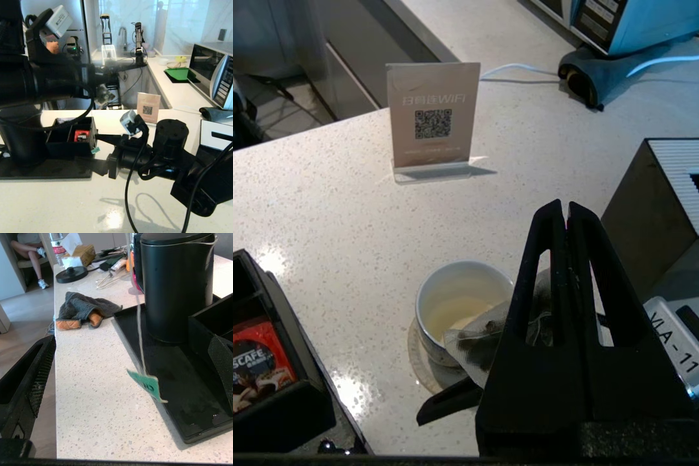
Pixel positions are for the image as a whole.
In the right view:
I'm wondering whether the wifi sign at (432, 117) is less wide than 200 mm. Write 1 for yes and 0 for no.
1
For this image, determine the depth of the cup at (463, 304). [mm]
419 mm
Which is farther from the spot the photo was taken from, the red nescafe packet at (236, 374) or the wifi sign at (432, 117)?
the wifi sign
